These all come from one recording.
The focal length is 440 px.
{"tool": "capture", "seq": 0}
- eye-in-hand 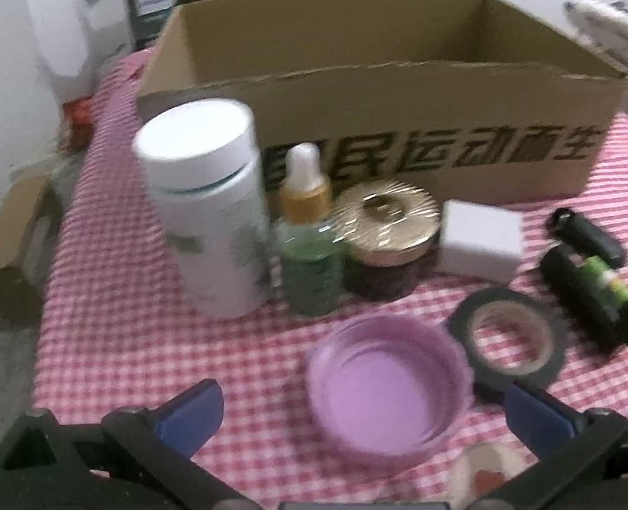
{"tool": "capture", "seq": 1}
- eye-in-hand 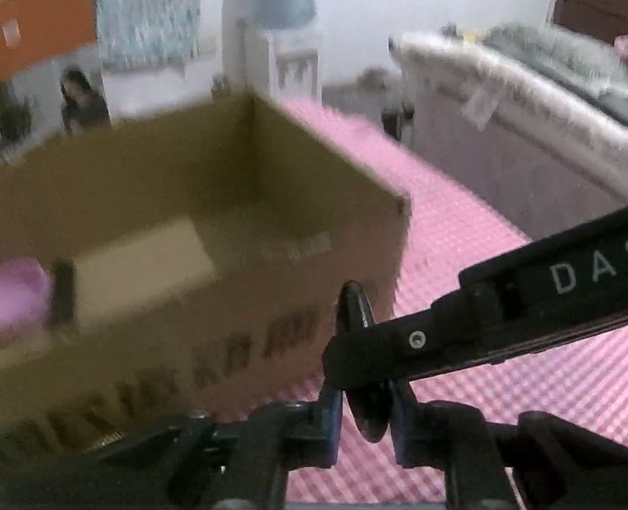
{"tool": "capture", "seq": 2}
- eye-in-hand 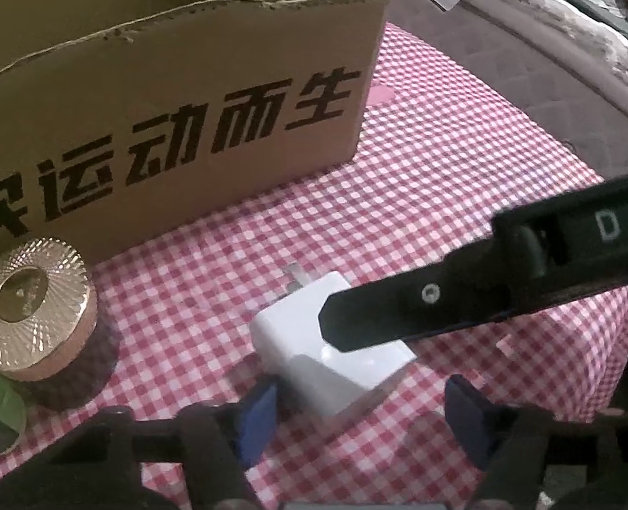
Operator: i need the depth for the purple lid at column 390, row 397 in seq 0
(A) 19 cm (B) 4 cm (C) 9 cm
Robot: A
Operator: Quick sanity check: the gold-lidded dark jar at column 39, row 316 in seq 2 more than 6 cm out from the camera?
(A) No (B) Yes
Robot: B
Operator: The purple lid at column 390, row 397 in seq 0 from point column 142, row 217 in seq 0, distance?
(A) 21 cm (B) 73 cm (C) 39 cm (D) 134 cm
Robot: A
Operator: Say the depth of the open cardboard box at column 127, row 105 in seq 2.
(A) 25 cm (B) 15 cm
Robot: B
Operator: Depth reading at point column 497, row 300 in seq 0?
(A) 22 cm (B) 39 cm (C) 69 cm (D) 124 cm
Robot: A
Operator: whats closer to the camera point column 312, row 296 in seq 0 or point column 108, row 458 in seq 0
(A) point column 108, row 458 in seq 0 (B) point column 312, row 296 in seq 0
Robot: A
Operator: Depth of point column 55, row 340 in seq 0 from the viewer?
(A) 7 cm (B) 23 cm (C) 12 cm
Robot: B
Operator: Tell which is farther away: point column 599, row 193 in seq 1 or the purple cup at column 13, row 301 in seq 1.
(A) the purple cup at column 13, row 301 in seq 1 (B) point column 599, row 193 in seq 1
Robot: B
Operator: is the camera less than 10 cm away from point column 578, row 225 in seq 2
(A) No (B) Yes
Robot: B
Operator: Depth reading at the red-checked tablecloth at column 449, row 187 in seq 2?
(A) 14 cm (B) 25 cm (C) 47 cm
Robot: B
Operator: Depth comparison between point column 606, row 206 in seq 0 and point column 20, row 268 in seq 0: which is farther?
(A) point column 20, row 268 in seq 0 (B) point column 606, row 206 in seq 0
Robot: A
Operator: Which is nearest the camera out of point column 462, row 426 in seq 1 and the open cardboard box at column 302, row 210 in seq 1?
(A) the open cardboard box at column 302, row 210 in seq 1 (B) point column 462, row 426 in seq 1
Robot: B
